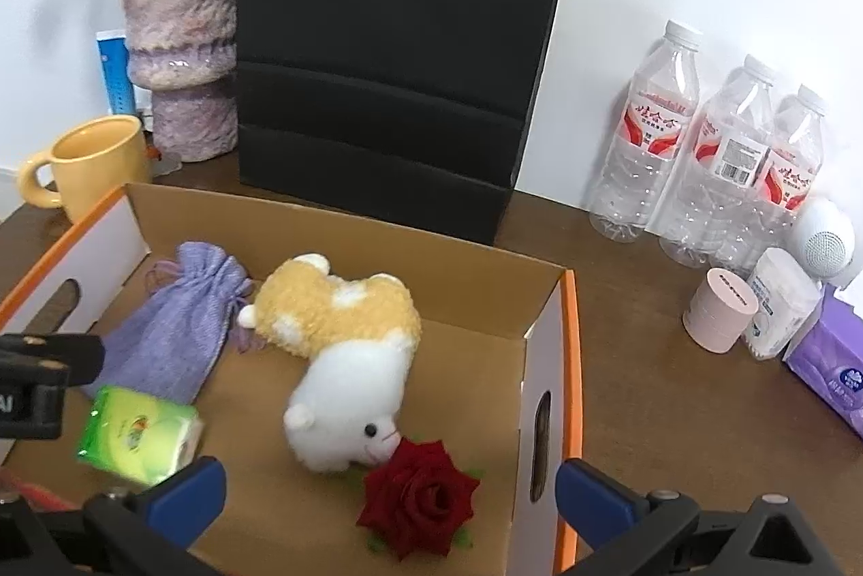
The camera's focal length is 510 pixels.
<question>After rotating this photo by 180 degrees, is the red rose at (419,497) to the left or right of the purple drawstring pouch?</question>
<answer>left</answer>
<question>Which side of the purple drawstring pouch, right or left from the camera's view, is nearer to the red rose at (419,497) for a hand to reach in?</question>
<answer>right</answer>
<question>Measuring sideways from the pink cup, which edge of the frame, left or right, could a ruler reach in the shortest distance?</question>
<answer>right</answer>
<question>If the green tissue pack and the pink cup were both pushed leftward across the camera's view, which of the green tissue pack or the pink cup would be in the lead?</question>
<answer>the green tissue pack</answer>
